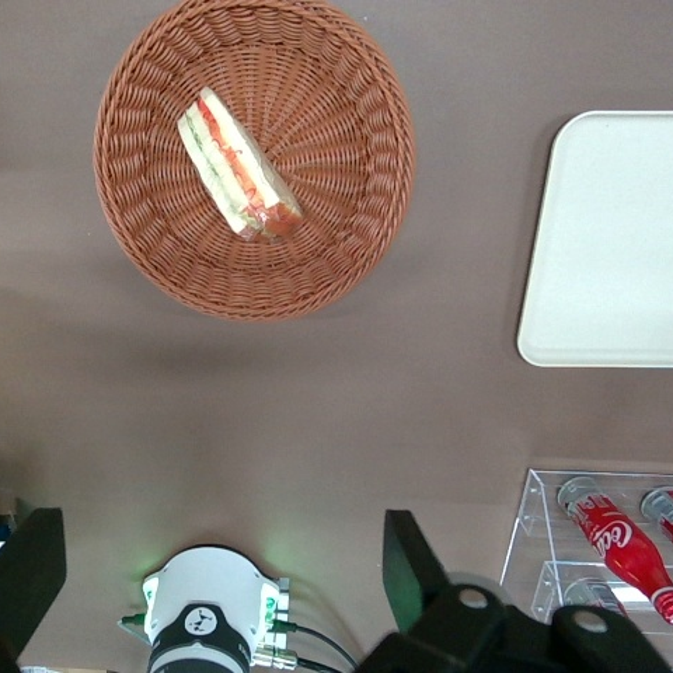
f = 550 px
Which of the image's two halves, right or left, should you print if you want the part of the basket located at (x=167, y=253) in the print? Left.
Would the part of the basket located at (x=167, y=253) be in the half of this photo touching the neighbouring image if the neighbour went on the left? Yes.
